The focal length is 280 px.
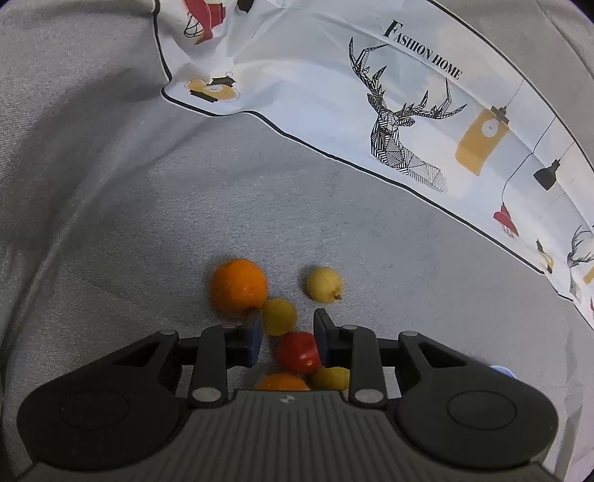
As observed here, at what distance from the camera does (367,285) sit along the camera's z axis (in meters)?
0.23

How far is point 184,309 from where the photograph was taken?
0.17 meters

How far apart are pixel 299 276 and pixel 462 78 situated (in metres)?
0.36

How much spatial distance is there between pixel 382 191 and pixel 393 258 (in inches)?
3.08

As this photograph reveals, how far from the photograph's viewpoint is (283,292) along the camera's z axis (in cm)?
20.4

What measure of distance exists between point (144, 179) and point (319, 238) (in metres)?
0.15

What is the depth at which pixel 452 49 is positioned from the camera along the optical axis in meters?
0.25

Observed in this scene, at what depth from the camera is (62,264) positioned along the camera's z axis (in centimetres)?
15.3

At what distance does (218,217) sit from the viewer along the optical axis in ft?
0.68

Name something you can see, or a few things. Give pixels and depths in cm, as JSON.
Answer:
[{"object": "red fruit", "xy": [298, 352], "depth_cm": 16.5}]

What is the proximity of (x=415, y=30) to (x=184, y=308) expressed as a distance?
1.329 ft

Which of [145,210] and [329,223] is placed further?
[329,223]

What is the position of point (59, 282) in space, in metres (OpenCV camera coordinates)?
(-0.167, 0.025, 0.147)

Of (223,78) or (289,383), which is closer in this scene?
(289,383)

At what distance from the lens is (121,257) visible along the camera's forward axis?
17.2cm

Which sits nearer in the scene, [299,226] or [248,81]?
[299,226]

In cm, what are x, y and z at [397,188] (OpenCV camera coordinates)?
(12.3, -6.8, 29.4)

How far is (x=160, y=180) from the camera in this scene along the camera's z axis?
20.0cm
